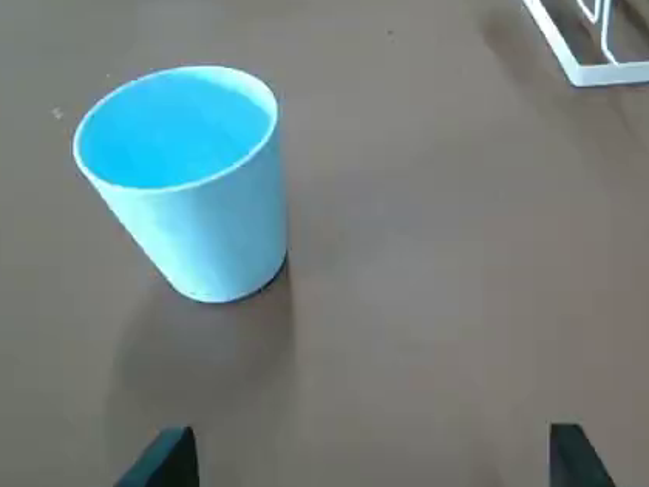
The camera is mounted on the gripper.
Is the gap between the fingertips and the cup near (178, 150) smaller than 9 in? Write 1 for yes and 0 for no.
1
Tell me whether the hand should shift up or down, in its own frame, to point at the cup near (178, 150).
up
